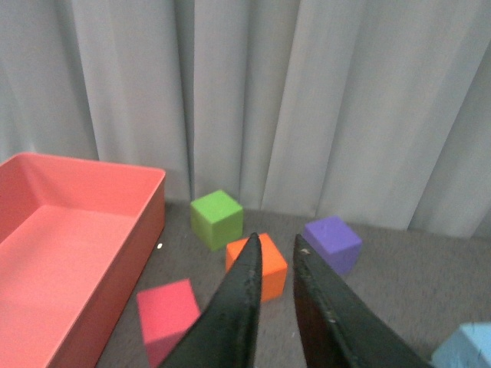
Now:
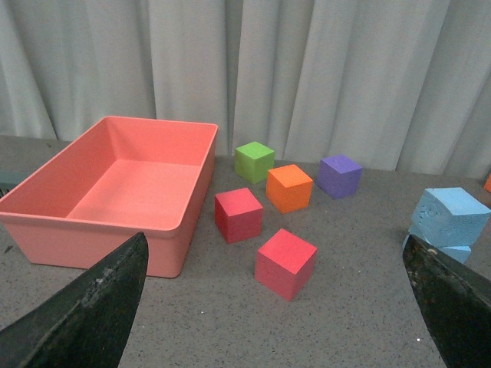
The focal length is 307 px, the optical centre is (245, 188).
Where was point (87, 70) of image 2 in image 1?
[5, 87]
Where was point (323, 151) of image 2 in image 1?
[313, 201]
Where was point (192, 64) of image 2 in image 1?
[135, 86]
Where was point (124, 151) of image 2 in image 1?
[50, 195]
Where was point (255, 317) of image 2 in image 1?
out of view
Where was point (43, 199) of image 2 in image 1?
out of view
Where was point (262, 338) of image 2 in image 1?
out of view
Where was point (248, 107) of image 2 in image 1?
[211, 144]
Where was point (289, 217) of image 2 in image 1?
hidden
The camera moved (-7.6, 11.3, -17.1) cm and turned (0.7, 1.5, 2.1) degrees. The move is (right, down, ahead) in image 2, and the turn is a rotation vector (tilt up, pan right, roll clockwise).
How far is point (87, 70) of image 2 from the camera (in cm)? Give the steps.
Match in image 1: (5, 87)
Lens distortion: small
Corrected for the turn = (5, 87) rotated by (-0.7, -1.5, -2.1) degrees = (-11, 98)
Disparity in x = -11 - 87 = -98 px
Pixels from centre = -11 - 245 = -256 px
Depth = (focal length * move right - pixels from centre * move ahead) / disparity = (307 * (-7.6) - (-256) * (-17.1)) / (-98) = (-2333.2 - 4377.6) / (-98) = -6710.8 / (-98) = 68.5 cm
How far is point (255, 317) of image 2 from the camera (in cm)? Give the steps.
Match in image 1: out of view, so can't triangulate
Estimated depth ~ 38.0 cm
